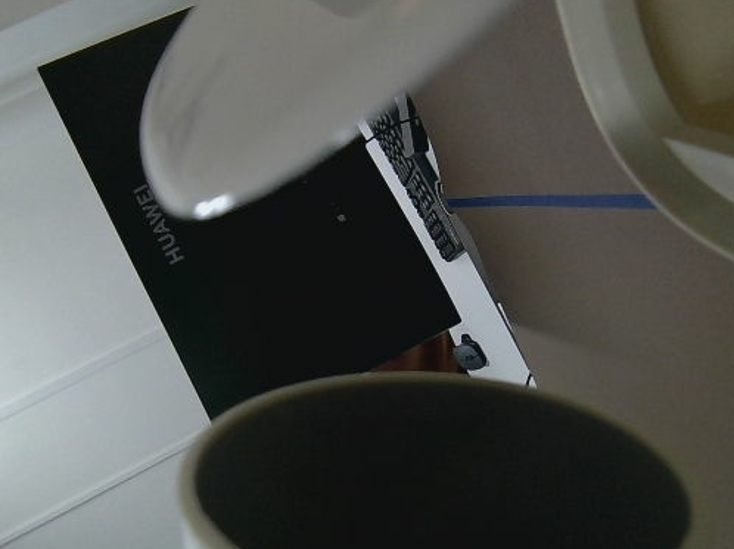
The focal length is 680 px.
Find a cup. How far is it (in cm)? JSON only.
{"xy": [388, 523], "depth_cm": 15.0}
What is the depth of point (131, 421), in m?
2.60
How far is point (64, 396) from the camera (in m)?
2.53
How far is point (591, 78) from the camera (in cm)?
18.1
